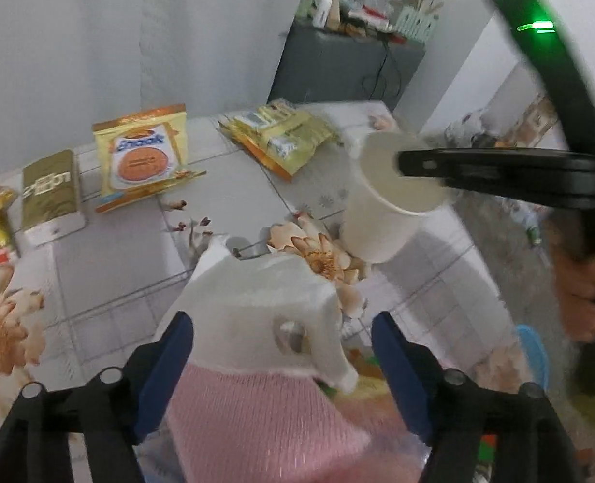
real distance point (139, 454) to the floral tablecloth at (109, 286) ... 0.11 m
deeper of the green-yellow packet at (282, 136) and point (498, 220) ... Point (498, 220)
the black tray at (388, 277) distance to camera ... Not in frame
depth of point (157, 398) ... 0.07 m
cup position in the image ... (379, 213)
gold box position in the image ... (49, 194)
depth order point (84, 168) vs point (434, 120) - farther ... Point (434, 120)
